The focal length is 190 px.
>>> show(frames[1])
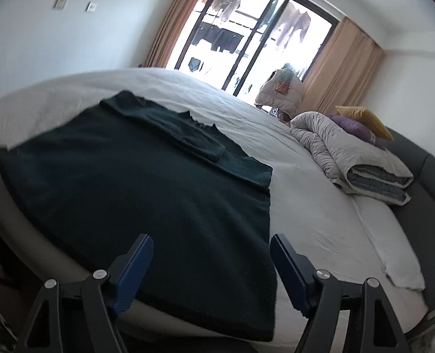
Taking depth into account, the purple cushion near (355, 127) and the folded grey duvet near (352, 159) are 34 cm apart.
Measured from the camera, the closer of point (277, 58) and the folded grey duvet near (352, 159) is the folded grey duvet near (352, 159).
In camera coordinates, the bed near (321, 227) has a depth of 48 cm.
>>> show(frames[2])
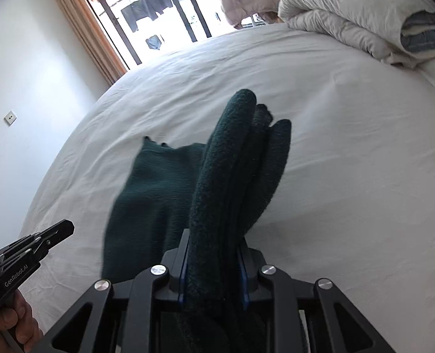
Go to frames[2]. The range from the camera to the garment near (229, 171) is 9 cm.
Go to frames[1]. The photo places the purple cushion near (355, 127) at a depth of 103 cm.
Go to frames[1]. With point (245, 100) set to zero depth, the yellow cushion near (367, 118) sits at -162 cm.
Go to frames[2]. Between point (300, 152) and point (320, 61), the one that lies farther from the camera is point (320, 61).
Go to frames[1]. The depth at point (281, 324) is 20 cm.
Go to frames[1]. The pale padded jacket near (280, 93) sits 211 cm from the camera.
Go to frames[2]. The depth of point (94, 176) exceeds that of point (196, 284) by 30 cm.
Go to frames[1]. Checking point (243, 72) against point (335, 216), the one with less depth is point (335, 216).
